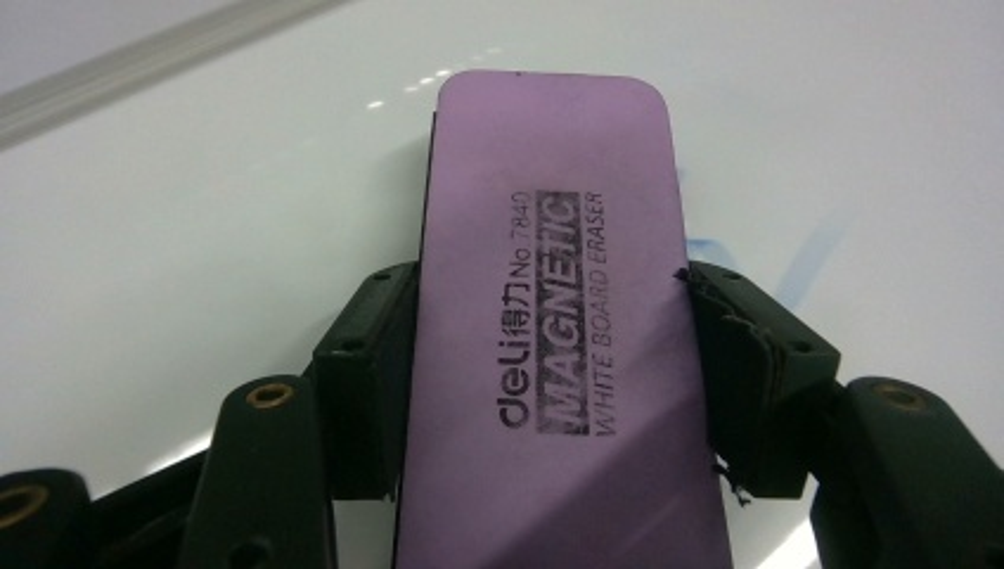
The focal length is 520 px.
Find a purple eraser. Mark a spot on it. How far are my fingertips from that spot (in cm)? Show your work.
Where the fingertips would meet: pixel (545, 319), depth ≈ 11.4 cm
Purple eraser: pixel (560, 477), depth ≈ 7.5 cm
Forward = object depth - fingertip depth = 7.5 - 11.4 = -3.9 cm
Right of the fingertips ≈ -0.1 cm
Down from the fingertips ≈ 2.1 cm
Straight-line distance = √(forward² + right² + down²) = √((-3.9)² + (-0.1)² + 2.1²) = 4.4 cm
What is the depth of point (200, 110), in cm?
14.3
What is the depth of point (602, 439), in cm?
7.7
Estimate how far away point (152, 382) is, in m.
0.113
